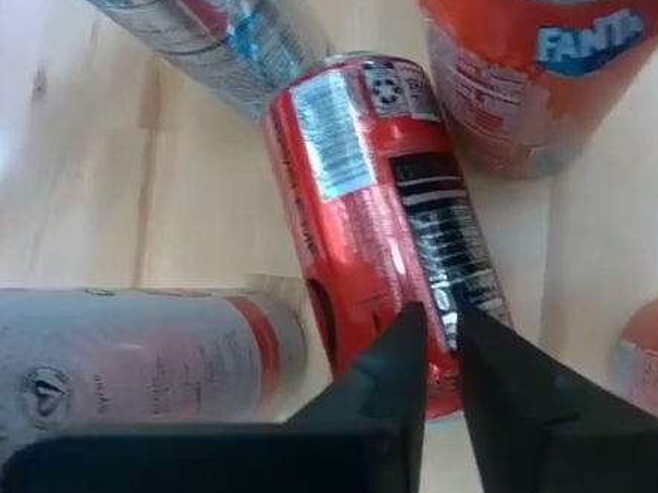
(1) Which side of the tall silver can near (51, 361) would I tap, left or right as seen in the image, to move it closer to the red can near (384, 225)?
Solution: left
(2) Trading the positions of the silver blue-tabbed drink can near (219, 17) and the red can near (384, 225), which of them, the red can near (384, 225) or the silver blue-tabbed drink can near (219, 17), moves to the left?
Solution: the red can
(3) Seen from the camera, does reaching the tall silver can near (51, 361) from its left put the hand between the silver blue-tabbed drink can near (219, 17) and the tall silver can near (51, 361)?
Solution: no
